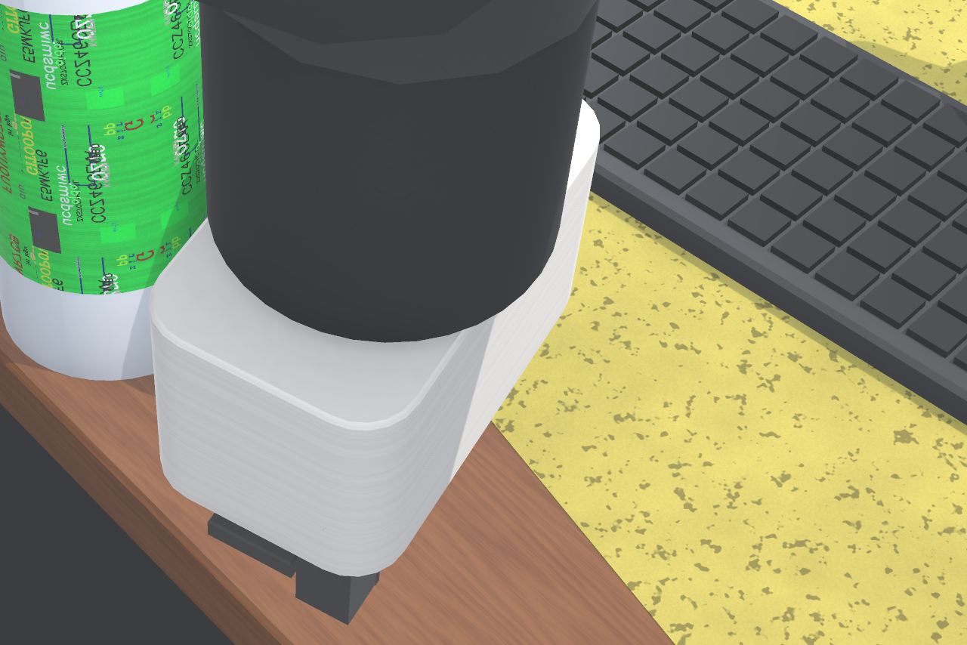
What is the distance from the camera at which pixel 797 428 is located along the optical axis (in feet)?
2.313

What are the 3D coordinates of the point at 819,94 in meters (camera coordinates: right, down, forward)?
(0.126, -0.086, 0.803)

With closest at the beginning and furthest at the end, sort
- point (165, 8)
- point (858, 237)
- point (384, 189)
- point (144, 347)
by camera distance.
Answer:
point (384, 189) < point (165, 8) < point (144, 347) < point (858, 237)

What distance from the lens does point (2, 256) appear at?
686 millimetres

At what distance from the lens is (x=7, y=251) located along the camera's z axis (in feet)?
2.232

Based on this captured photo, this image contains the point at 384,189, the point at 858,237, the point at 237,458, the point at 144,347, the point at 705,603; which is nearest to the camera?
the point at 384,189

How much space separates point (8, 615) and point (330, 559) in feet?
2.353

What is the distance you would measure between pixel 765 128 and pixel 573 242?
0.339m

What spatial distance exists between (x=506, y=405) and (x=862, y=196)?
15.8 cm

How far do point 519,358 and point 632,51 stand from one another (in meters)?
0.367

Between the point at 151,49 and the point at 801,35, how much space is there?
30.6 cm

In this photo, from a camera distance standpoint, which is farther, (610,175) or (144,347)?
(610,175)

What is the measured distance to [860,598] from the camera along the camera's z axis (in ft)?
2.154

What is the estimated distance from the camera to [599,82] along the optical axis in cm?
80.1

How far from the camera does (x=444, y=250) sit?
1.269ft

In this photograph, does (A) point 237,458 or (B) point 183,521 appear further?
(B) point 183,521

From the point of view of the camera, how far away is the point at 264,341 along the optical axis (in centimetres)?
40.9

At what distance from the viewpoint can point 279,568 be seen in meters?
0.450

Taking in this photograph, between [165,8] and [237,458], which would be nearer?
[237,458]

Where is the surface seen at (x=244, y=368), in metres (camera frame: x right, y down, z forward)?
(-0.045, 0.009, 0.405)

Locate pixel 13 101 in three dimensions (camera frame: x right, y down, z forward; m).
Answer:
(-0.138, -0.065, 0.626)

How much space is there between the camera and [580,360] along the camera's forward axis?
2.369 ft

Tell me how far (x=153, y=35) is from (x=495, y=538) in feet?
0.614
